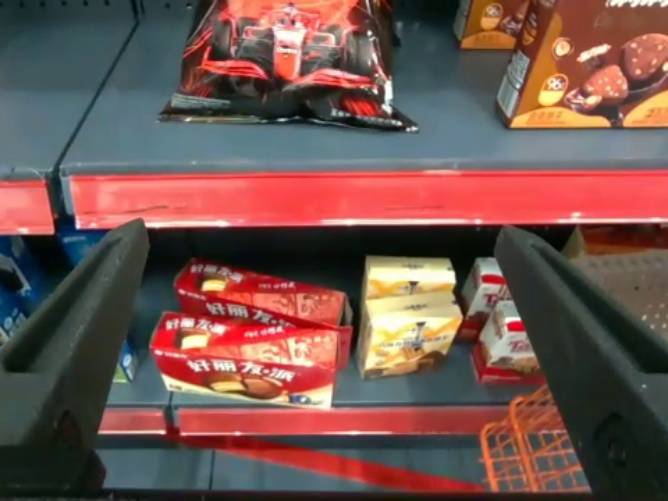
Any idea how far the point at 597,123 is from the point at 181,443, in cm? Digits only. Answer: 69.1
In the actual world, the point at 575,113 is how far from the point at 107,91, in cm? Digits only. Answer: 41.7
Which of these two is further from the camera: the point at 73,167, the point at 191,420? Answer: point at 191,420
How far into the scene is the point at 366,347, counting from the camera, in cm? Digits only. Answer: 68.3
